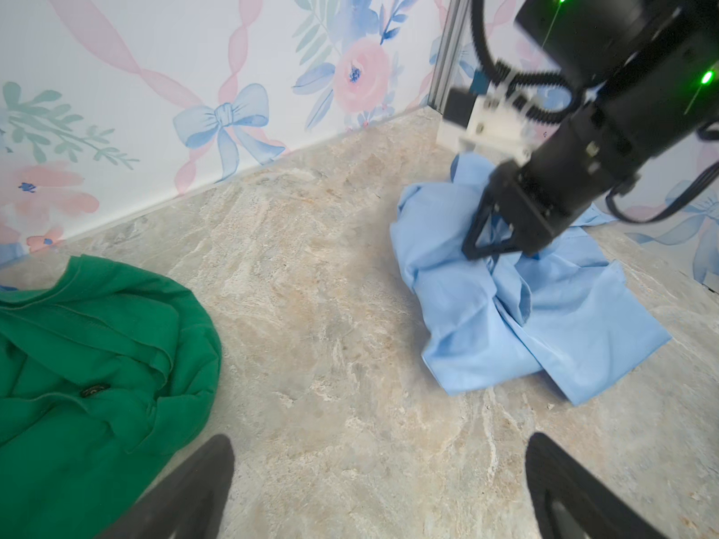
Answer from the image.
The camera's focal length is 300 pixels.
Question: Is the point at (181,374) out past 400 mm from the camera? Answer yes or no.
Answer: no

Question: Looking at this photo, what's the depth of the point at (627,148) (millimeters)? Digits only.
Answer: 182

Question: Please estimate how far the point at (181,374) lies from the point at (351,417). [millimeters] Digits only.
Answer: 171

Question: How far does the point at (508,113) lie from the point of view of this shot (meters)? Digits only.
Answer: 0.240

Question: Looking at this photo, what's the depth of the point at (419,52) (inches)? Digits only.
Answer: 25.3

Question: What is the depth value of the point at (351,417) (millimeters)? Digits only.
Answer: 308

